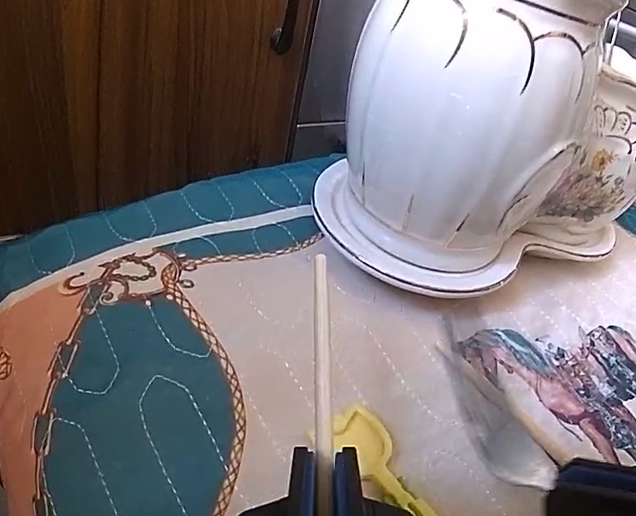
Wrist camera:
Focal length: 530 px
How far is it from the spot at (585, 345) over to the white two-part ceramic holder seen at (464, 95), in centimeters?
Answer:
14.3cm
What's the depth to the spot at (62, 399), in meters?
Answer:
0.158m
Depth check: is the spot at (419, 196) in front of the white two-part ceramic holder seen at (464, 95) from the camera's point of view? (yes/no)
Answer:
no
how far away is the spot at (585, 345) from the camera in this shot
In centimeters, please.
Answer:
23.0cm
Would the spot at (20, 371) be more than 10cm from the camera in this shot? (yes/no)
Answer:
yes
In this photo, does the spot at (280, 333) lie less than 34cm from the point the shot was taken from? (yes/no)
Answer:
yes
